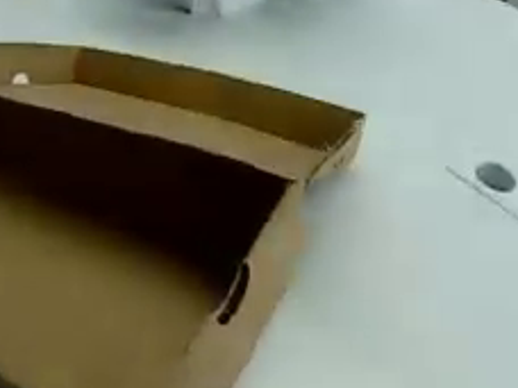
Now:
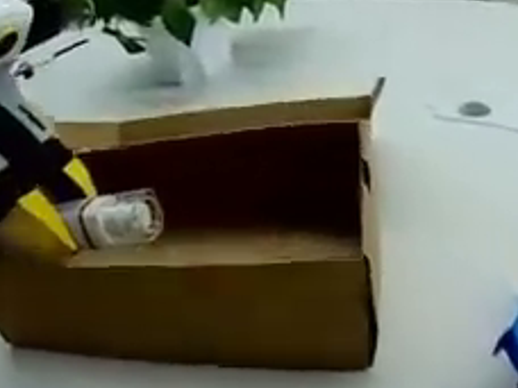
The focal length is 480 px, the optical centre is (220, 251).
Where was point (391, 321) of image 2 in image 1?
out of view
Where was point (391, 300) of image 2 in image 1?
out of view
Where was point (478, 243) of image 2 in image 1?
[389, 384]
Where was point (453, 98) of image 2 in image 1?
[476, 150]
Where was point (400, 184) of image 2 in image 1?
[345, 253]
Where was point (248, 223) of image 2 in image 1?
[142, 235]
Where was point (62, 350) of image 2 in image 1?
out of view
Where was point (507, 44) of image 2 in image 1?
out of view
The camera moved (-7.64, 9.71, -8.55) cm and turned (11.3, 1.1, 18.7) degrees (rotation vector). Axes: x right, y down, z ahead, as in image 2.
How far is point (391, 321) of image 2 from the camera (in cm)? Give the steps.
Same point in image 1: out of view, so can't triangulate
Depth by eye ≈ 30.1 cm
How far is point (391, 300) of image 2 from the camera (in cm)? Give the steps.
Same point in image 1: out of view, so can't triangulate
Depth by eye ≈ 31.4 cm
